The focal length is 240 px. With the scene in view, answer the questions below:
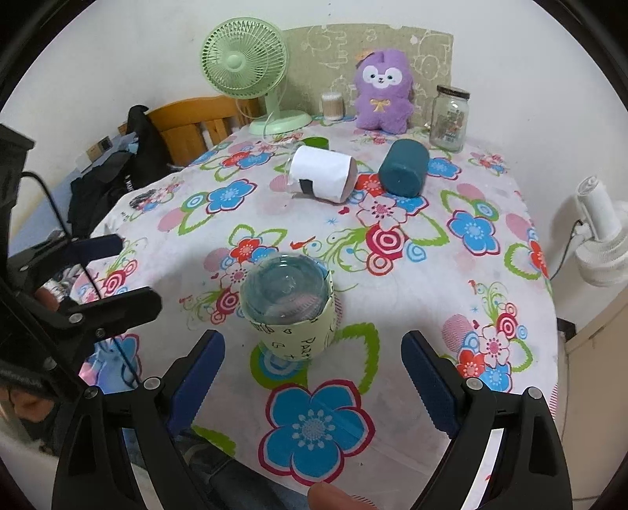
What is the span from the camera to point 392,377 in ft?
0.57

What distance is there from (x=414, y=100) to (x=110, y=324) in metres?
0.70

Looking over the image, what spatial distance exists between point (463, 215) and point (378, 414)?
280mm

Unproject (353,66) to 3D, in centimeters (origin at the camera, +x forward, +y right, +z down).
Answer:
(46.1, 10.6, -52.5)

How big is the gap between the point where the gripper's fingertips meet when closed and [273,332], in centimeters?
3.3

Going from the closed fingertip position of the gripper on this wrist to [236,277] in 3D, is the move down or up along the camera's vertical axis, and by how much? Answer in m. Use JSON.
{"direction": "up", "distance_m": 0.025}

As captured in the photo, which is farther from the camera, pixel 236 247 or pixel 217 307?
pixel 236 247

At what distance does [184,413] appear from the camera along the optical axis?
0.07 meters

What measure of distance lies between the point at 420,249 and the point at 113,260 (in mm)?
470

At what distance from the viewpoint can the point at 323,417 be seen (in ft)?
0.53

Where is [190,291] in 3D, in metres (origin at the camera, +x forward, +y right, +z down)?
(0.252, -0.140, 0.028)

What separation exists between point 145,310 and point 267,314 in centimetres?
7.4

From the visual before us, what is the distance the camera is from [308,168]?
0.28m

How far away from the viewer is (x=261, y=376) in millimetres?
187

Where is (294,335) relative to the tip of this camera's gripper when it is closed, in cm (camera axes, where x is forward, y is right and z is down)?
(2.1, -1.2, 0.7)

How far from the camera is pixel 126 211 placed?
51.8 cm

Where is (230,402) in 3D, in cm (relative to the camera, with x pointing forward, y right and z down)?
(17.3, -7.0, 11.4)

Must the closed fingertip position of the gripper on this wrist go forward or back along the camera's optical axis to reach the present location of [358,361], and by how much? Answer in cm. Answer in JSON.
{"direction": "forward", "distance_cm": 5.9}

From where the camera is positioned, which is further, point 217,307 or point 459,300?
point 217,307

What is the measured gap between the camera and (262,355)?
7.83 inches

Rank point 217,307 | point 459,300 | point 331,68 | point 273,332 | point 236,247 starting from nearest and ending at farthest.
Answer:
point 273,332 → point 459,300 → point 217,307 → point 236,247 → point 331,68

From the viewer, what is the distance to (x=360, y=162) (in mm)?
395

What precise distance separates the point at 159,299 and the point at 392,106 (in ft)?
1.84

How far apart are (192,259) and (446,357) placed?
305mm

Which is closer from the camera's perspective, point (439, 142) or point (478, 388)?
point (478, 388)

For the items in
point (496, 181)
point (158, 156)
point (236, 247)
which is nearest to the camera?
point (236, 247)

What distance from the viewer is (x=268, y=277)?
0.540 ft
